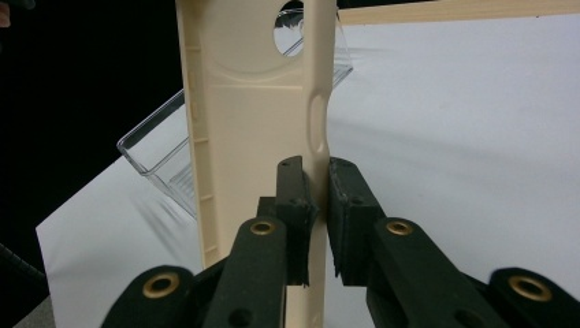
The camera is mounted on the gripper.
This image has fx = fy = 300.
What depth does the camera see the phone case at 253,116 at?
About 11.2 cm

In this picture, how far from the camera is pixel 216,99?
About 12.4 cm

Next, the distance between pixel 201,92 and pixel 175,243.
About 19.1 cm

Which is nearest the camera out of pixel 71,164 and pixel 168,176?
Pixel 168,176

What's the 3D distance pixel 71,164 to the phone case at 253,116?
About 63.9 cm

